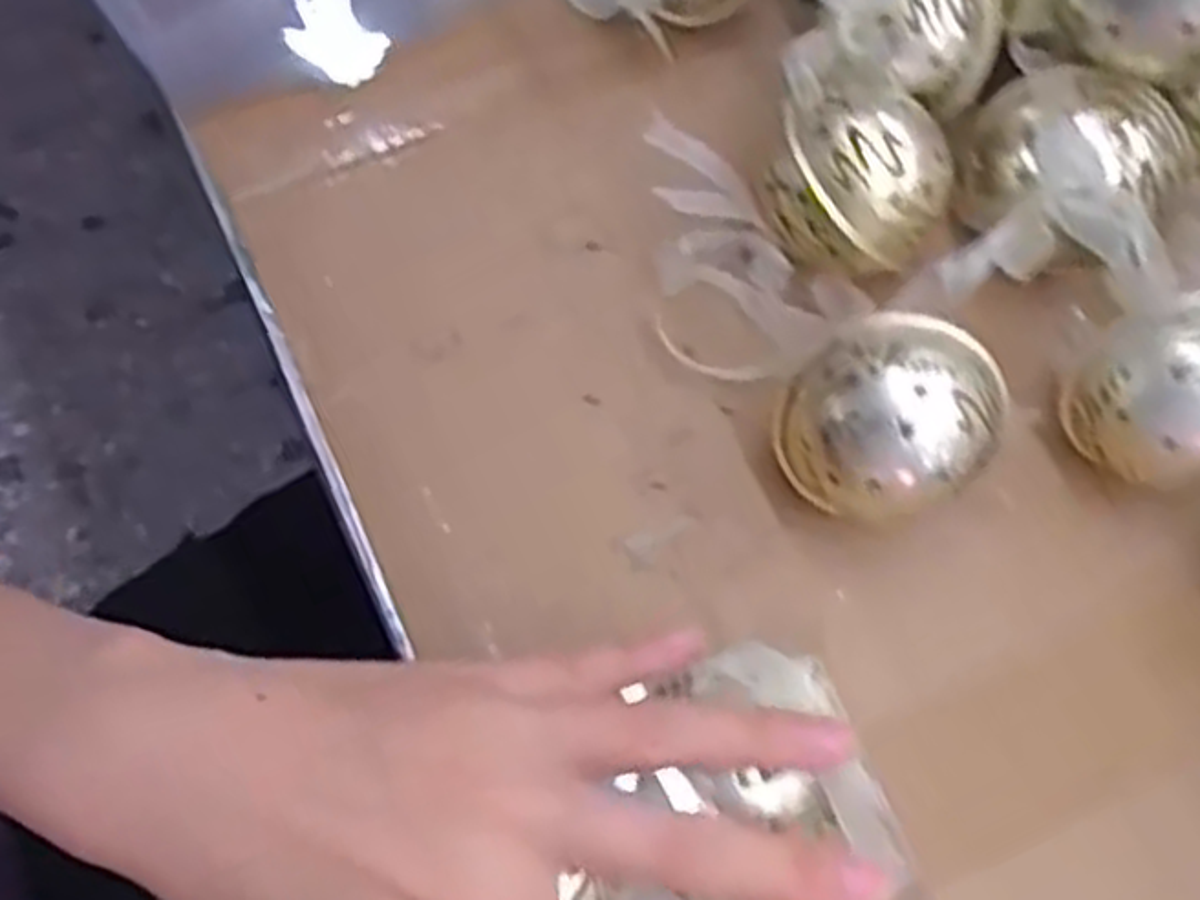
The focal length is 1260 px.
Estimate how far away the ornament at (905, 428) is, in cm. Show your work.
Edge pixels: (774, 413), (1007, 412)
Physical span ~ 6.4 cm
Span in the image = sqrt((1007 - 774)**2 + (413 - 412)**2) = 233 px
Distance from the camera = focal length * physical span / span in the image = 1260 * 6.4 / 233 = 34.6 cm
